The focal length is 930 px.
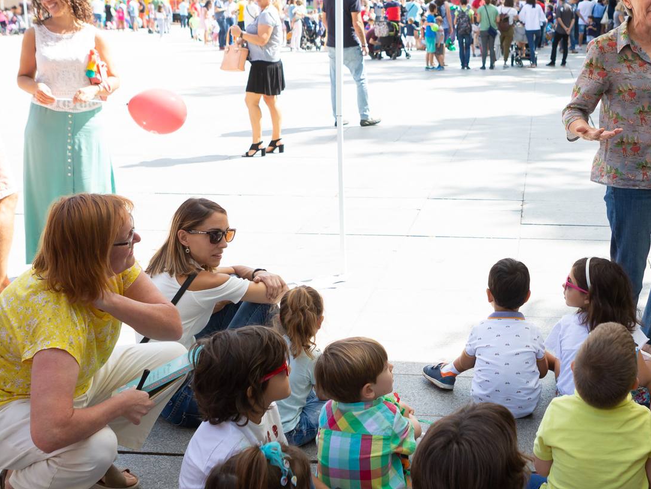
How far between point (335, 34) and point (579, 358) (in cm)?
384

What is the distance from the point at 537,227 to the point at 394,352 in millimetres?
2836

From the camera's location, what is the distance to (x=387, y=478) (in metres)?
3.30

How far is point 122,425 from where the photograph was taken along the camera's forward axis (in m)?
3.51

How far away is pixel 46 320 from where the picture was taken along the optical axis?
3121mm

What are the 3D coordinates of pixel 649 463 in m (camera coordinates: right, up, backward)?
(1.07, -0.72, -2.98)

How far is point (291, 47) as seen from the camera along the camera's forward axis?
111 feet

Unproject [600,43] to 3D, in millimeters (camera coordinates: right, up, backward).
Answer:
(1275, 934, -4155)

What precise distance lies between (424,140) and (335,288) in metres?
6.10

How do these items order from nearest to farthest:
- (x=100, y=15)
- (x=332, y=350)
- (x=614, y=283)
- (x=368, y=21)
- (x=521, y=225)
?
(x=332, y=350)
(x=614, y=283)
(x=521, y=225)
(x=368, y=21)
(x=100, y=15)

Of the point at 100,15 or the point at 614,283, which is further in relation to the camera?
the point at 100,15

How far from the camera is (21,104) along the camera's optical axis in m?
16.3

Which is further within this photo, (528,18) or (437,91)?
(528,18)

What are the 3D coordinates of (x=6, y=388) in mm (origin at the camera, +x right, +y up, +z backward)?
(-1066, -483, -3359)

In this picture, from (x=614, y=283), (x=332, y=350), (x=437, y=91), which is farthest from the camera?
(x=437, y=91)

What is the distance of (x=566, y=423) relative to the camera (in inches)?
120

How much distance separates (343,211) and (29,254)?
1875 mm

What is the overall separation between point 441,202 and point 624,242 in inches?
159

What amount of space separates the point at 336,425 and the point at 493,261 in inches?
134

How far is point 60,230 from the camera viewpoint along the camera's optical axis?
3.10 metres

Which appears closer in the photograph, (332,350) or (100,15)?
(332,350)

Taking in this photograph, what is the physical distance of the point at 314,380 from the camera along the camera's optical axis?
3353mm

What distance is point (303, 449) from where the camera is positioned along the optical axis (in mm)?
4001
